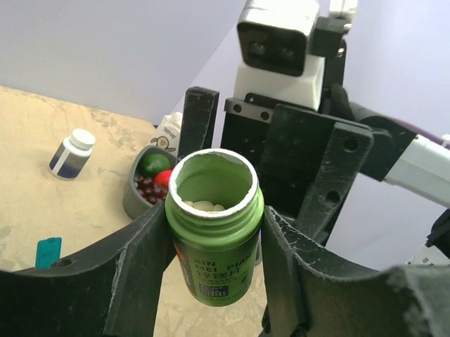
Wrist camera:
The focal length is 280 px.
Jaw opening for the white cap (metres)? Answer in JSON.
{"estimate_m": 0.039}
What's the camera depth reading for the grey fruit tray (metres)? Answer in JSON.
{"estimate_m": 0.505}
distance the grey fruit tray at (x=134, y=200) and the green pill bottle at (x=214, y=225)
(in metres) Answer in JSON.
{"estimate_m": 0.427}
